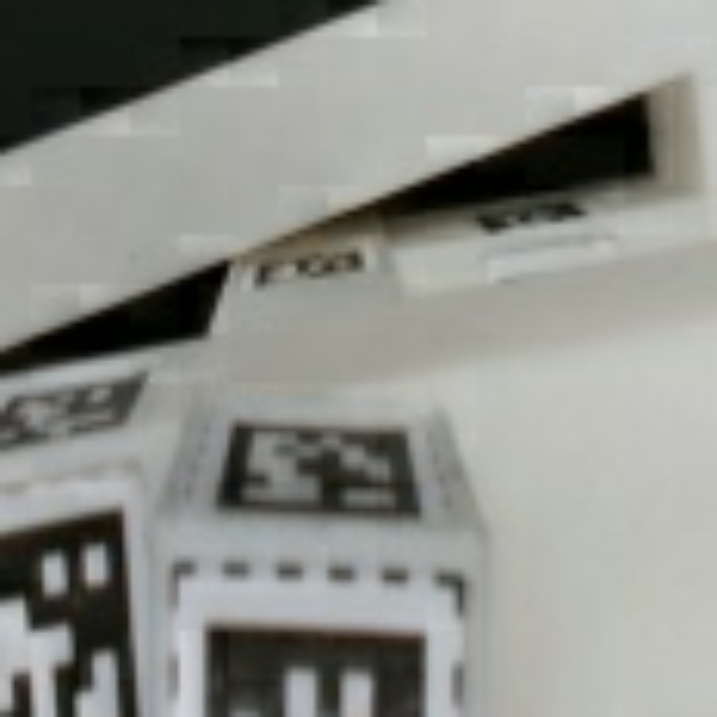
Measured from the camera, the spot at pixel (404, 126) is 18.6 centimeters away.
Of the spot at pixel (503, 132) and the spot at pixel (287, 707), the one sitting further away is the spot at pixel (503, 132).
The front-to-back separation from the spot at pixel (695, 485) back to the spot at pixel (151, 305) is 8.5 centimeters.
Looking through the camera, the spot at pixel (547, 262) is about 18.2 centimeters away.
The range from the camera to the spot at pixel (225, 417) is 11.3 centimeters.
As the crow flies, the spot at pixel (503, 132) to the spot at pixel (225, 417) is 9.0 centimeters.
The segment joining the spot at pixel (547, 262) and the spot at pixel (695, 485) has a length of 6.6 centimeters.
